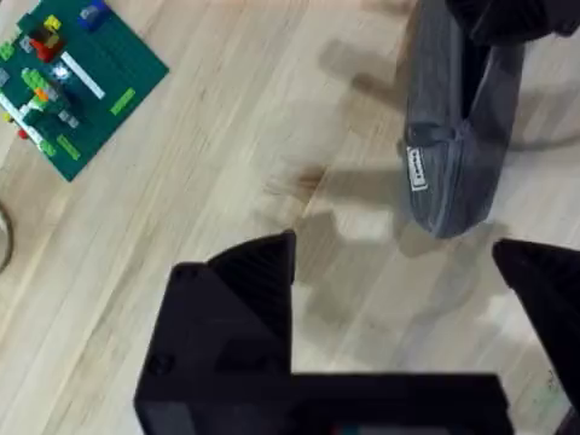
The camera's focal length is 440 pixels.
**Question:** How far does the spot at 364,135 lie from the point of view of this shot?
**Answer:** ~41.2 centimeters

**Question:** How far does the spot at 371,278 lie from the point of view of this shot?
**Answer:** ~41.0 centimeters

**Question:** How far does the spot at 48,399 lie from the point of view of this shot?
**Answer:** ~48.0 centimeters

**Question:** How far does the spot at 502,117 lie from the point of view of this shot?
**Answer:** ~32.4 centimeters

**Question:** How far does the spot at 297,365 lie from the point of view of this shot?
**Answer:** ~42.4 centimeters

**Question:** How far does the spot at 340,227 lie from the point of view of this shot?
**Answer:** ~41.6 centimeters

